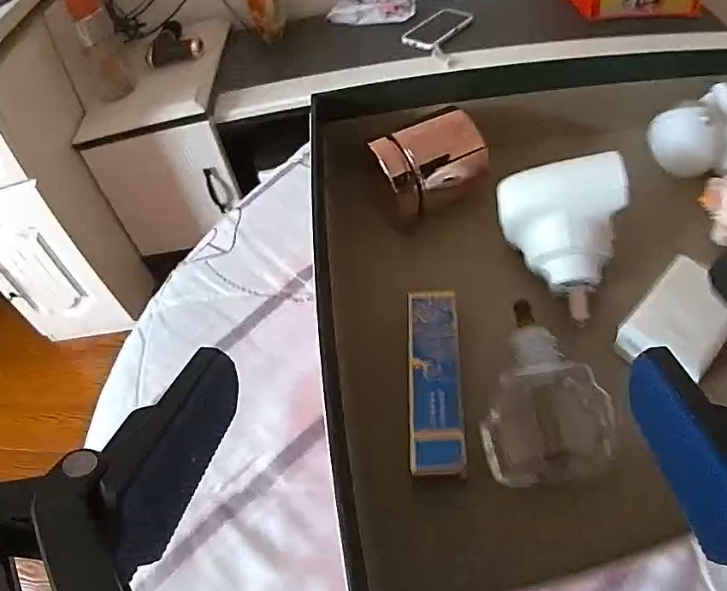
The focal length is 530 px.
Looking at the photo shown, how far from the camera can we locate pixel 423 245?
0.831 ft

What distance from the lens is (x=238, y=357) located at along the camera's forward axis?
23.5cm

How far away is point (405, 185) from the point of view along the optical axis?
233mm

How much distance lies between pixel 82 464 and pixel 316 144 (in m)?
0.189

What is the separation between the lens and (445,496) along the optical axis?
18.3cm

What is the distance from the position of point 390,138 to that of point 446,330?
9.5 centimetres

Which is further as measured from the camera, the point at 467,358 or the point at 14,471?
the point at 14,471

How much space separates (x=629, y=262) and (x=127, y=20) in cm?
122.0

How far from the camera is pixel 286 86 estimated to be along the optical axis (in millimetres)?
926

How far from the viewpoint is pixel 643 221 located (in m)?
0.241

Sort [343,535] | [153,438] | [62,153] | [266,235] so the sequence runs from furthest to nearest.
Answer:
1. [62,153]
2. [266,235]
3. [343,535]
4. [153,438]

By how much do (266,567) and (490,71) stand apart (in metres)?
0.252

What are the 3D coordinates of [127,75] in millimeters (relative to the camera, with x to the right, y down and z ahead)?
(-494, -421, 931)

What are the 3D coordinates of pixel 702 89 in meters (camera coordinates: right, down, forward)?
(0.209, -0.121, 0.258)

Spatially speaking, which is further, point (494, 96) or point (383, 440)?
point (494, 96)

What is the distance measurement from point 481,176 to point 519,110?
55 mm

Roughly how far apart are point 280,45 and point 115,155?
1.374 ft

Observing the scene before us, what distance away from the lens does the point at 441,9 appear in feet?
3.360

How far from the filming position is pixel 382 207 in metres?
0.267

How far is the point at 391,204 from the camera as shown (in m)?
0.252

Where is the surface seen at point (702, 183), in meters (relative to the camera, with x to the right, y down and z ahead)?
(0.191, -0.058, 0.248)

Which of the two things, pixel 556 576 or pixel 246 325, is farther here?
pixel 246 325

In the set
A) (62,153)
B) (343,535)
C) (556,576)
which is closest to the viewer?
(343,535)
